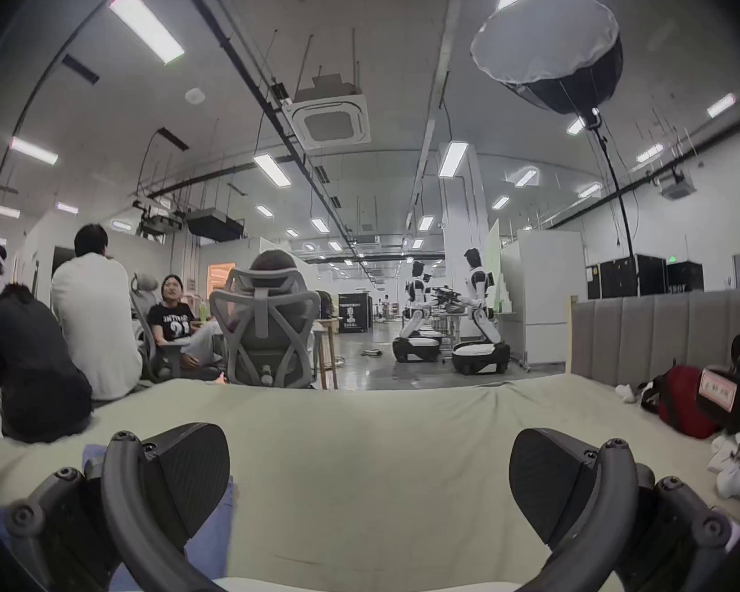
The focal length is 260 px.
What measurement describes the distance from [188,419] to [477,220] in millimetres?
6528

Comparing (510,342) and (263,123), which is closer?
(510,342)

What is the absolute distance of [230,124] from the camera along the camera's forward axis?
14.162 ft

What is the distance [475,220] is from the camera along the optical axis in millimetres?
5840

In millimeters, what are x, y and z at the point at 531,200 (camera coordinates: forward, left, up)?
(6218, -4675, 2821)

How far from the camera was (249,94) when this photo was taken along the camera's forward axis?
11.843 ft

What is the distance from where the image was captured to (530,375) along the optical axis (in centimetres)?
255.4

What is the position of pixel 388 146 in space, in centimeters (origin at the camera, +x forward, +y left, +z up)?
(574.8, -45.8, 376.2)

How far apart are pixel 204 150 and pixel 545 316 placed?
25.735 ft

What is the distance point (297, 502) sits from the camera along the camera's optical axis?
345 millimetres

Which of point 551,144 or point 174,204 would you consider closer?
point 551,144

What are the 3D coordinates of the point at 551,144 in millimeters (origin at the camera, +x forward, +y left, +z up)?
(4833, -4678, 4002)

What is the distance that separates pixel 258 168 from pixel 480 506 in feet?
24.084

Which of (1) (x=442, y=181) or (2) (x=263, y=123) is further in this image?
(1) (x=442, y=181)

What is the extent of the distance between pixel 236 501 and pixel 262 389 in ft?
2.412

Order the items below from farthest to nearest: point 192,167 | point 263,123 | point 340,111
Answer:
point 192,167 → point 263,123 → point 340,111

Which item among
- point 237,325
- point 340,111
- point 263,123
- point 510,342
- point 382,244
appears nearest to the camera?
point 237,325

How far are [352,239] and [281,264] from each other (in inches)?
286.68

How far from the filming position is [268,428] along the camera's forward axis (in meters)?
0.643

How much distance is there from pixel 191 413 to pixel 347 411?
55.0 cm

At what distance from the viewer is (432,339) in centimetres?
388.0

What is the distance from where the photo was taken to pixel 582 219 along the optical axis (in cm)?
571.2

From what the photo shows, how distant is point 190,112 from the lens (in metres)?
3.623
